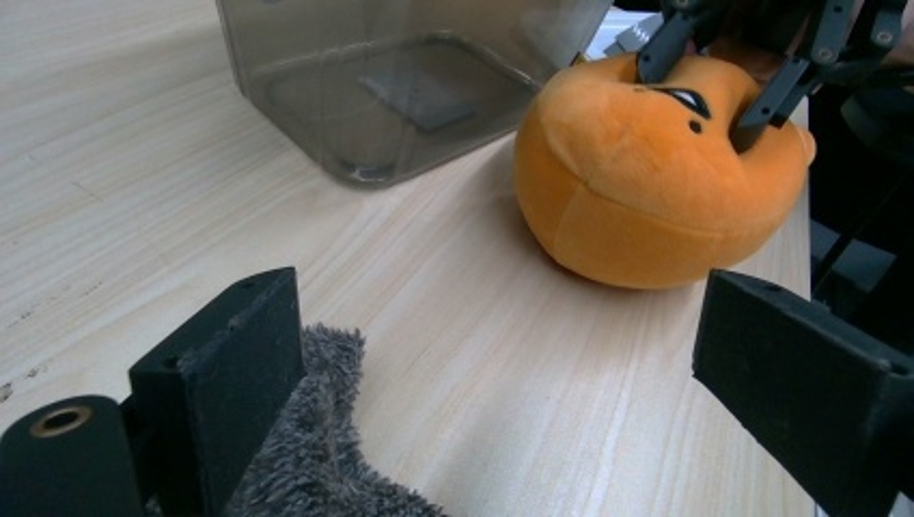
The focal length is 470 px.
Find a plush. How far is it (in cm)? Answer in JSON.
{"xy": [652, 205], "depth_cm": 18.1}
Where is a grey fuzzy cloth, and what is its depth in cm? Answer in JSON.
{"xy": [309, 477], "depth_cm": 11.6}
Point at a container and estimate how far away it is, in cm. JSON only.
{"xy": [391, 80], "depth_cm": 19.5}
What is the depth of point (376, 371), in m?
0.181
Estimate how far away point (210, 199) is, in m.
0.219
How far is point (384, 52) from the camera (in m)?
0.184
